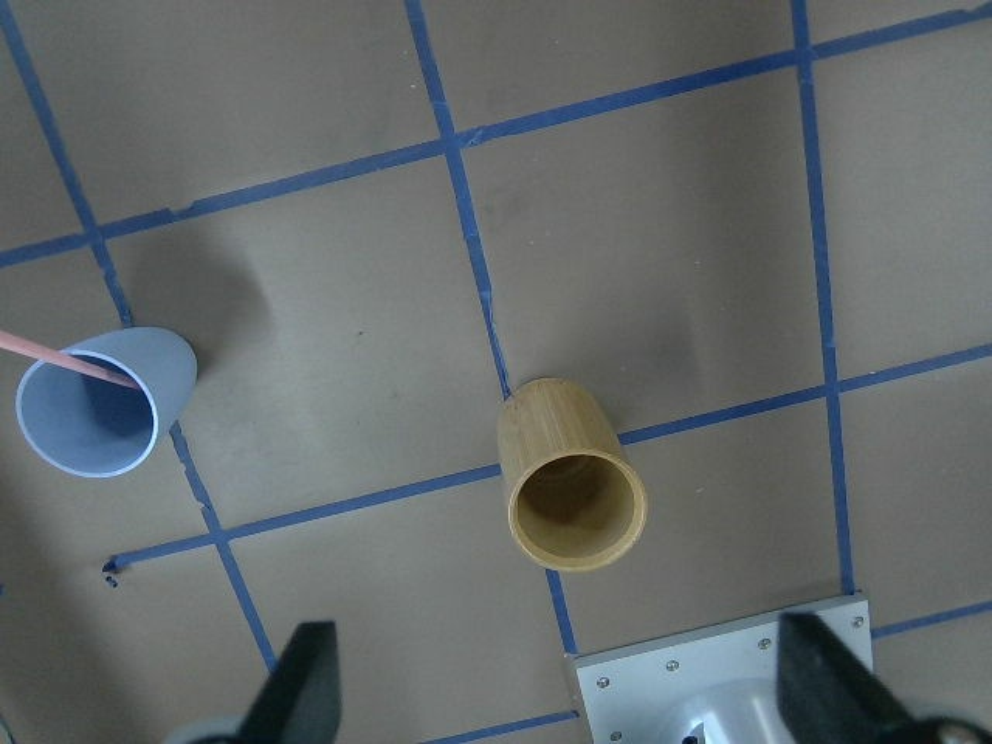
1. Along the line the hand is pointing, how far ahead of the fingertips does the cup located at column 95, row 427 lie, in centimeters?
29.7
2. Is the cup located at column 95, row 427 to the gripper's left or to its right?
left
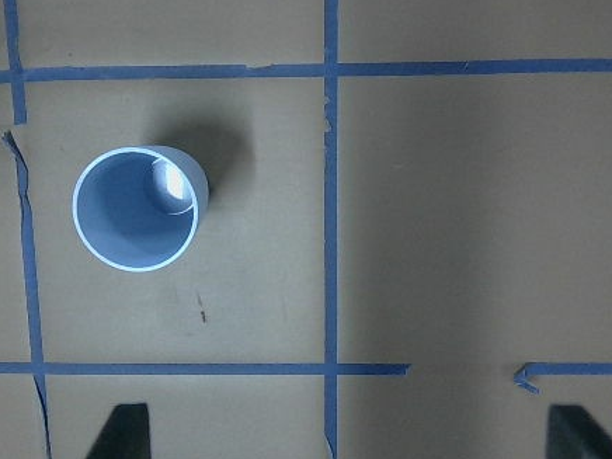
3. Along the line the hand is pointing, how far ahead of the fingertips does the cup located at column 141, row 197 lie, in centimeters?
34.1
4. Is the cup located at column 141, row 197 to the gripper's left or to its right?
left
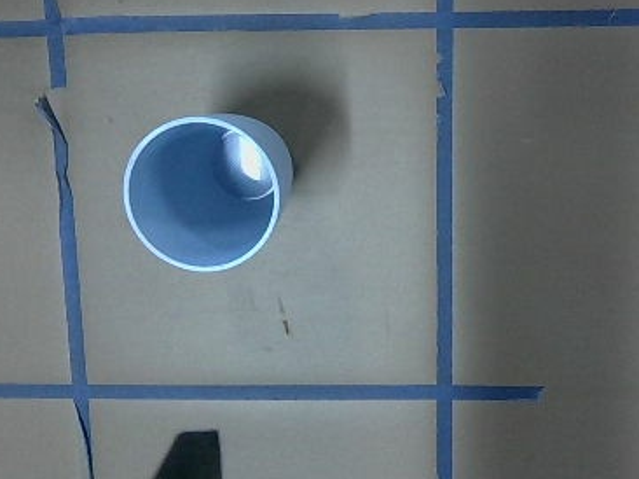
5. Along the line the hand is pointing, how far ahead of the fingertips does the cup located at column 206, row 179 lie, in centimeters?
33.8
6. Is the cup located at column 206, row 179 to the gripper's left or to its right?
left
